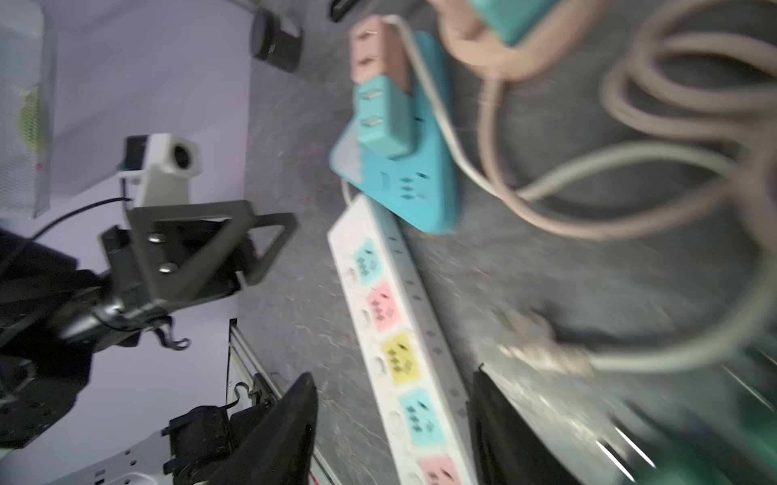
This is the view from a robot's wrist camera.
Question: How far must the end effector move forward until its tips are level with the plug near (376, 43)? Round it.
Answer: 16 centimetres.

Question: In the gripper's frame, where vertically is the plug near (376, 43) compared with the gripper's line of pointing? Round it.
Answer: Up by 12 centimetres.

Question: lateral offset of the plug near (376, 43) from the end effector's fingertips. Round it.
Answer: Left by 1 centimetre.

